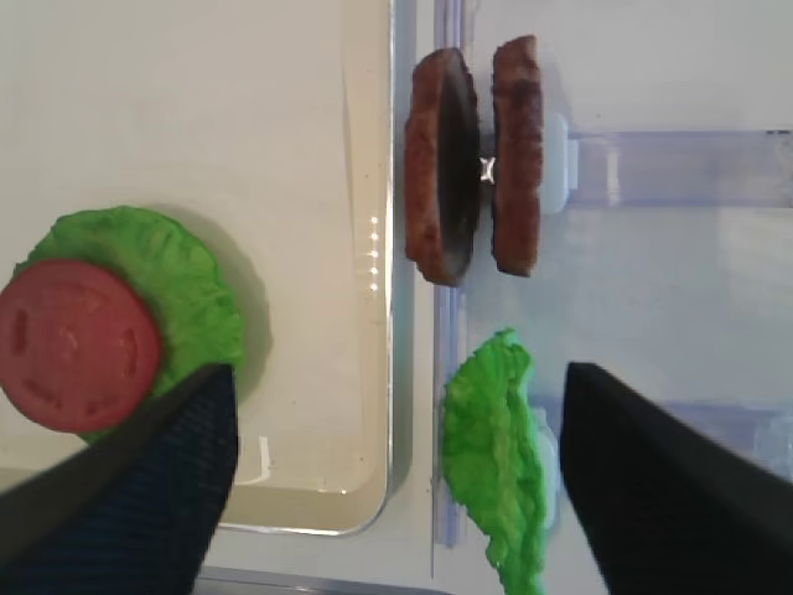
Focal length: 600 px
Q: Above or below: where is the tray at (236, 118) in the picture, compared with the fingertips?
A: above
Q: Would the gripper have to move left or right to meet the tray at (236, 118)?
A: left
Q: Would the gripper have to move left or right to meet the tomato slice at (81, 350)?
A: left
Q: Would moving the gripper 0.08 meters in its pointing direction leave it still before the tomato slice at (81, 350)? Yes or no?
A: yes
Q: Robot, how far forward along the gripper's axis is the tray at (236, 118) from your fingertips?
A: ~202 millimeters
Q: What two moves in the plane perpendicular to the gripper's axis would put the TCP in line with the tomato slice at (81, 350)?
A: left 149 millimeters; down 69 millimeters
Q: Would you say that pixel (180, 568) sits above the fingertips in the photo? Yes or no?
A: no
